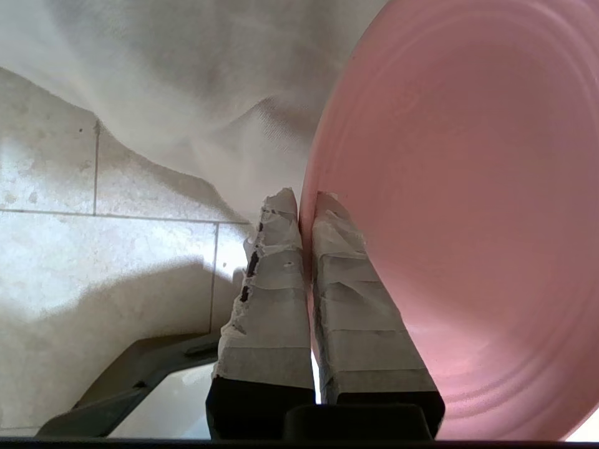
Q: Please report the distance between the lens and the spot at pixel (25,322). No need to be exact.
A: 56 centimetres
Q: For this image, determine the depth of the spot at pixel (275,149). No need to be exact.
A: 18 centimetres
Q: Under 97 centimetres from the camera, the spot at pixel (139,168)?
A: Yes
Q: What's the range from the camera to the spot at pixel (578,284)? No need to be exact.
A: 20 centimetres
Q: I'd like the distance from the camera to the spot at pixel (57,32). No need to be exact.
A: 15 centimetres
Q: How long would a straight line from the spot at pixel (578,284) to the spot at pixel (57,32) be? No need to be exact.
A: 25 centimetres
